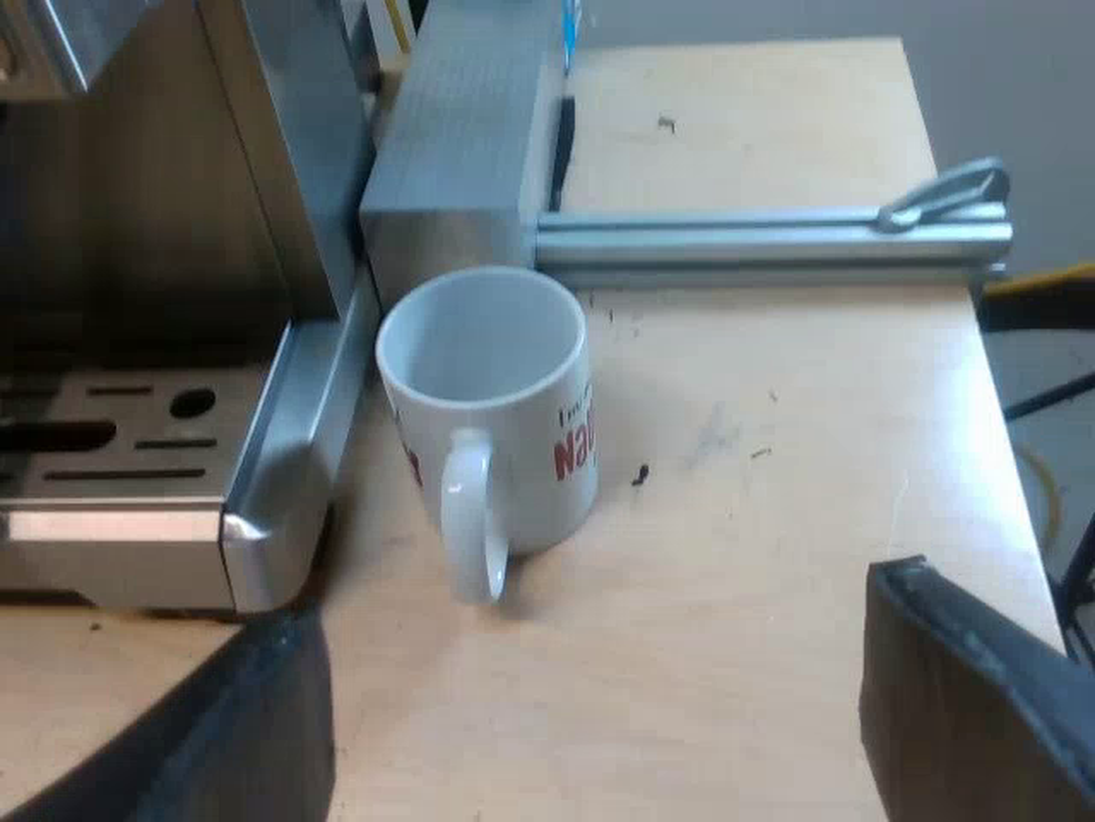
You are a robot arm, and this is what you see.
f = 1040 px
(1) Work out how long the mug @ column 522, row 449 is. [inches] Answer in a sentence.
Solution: The length of the mug @ column 522, row 449 is about 4.7 in.
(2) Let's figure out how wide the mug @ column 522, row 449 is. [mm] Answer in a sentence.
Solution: The mug @ column 522, row 449 is approximately 77 mm in width.
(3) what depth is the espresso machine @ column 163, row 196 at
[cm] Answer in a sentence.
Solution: The camera is separated from the espresso machine @ column 163, row 196 by 43.7 cm.
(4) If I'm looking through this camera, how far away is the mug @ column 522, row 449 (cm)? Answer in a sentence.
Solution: The camera sees the mug @ column 522, row 449 at a depth of 39.4 cm.
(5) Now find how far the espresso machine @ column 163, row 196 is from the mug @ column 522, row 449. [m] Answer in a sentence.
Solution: The mug @ column 522, row 449 and the espresso machine @ column 163, row 196 are 0.188 m apart.
